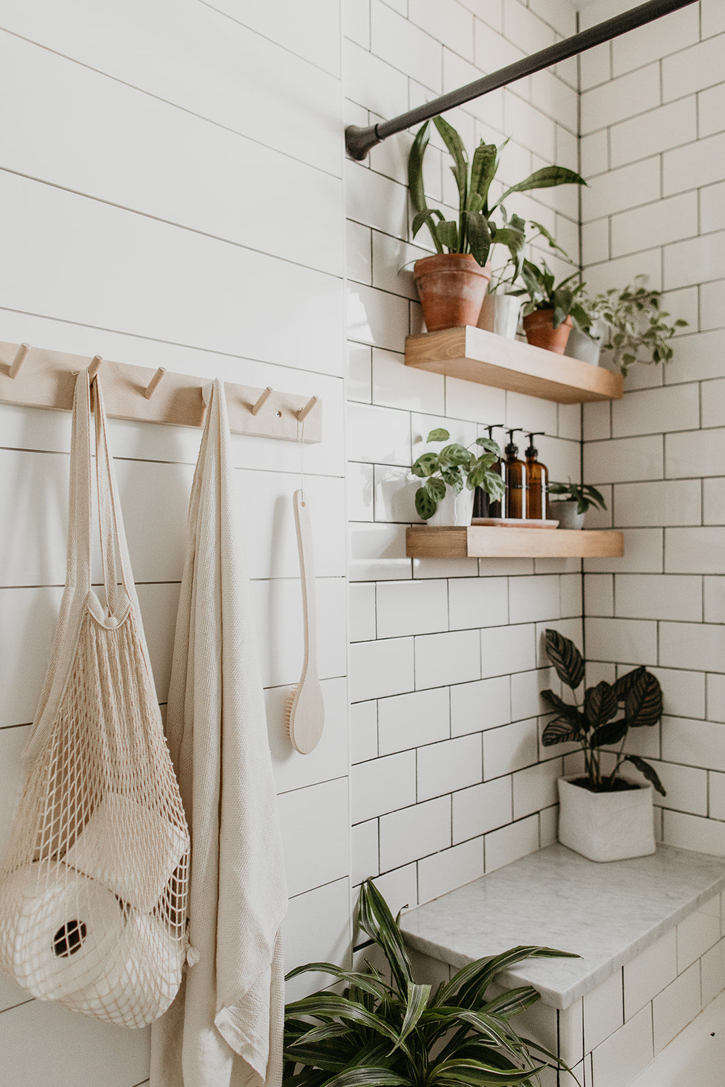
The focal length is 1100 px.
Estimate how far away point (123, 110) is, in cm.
135.4
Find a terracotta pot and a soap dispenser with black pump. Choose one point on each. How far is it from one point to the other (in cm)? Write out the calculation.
Terracotta pot: pixel (450, 289), depth: about 167.0 cm
Soap dispenser with black pump: pixel (482, 496), depth: about 175.3 cm
Difference across the image: about 31.4 cm
Depth difference = 175.3 - 167.0 = 8.3 cm
Distance = sqrt(difference across the image^2 + depth difference^2) = sqrt(31.4^2 + 8.3^2) = 32.5 cm
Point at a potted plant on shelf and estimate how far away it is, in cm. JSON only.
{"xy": [596, 728], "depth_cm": 193.3}
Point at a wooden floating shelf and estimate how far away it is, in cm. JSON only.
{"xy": [512, 543], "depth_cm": 173.4}
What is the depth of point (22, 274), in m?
1.272
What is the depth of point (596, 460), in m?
2.103
